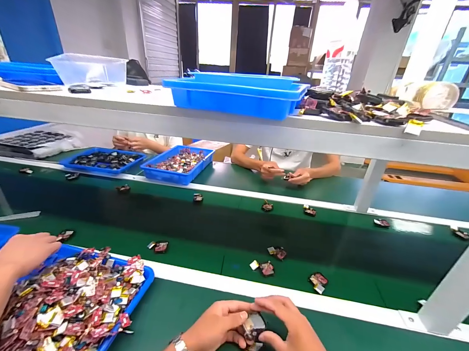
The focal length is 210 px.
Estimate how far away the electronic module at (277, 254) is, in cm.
62.0
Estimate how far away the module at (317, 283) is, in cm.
54.0
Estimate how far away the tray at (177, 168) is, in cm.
112.3
